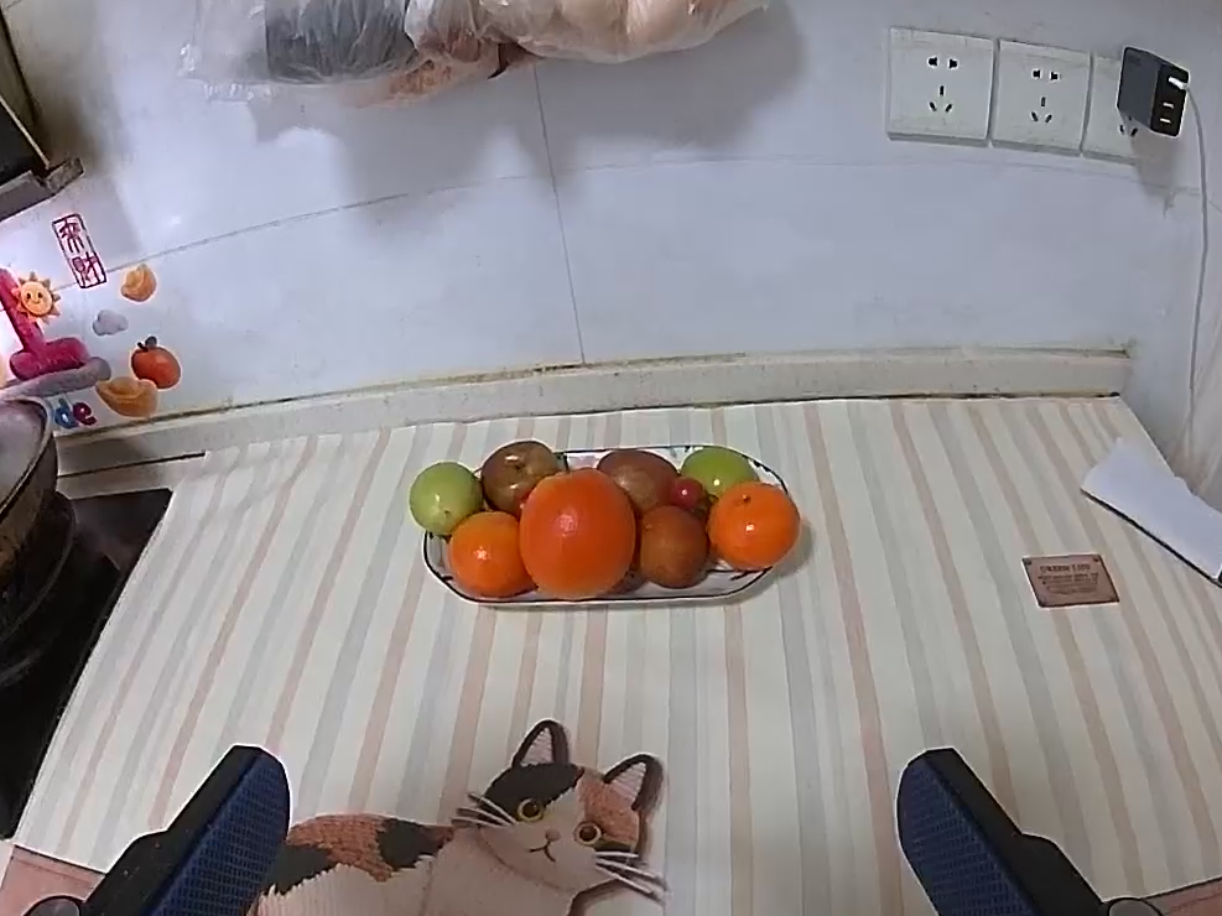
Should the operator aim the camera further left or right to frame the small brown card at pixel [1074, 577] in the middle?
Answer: right
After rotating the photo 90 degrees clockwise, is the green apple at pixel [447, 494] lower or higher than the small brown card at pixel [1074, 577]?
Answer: higher
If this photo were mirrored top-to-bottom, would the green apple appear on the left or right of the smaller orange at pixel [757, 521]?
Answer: left
